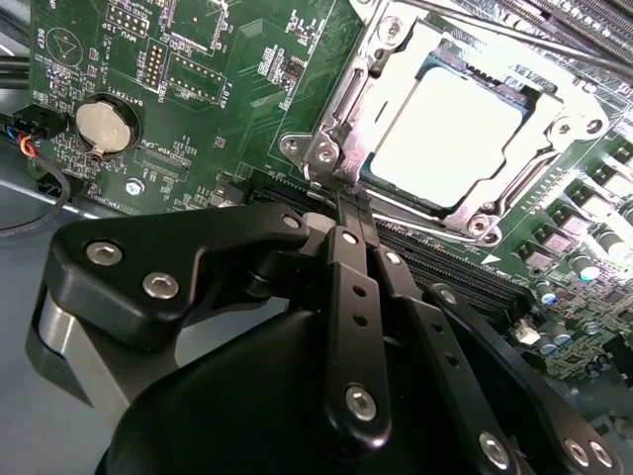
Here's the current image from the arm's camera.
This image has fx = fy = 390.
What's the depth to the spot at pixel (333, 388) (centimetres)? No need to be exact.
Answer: 6
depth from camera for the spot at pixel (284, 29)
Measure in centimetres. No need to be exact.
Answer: 13
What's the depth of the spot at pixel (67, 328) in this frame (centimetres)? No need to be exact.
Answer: 7
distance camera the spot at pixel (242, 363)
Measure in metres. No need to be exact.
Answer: 0.07
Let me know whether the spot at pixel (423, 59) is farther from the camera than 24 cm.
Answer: no
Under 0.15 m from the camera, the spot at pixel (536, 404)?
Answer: yes
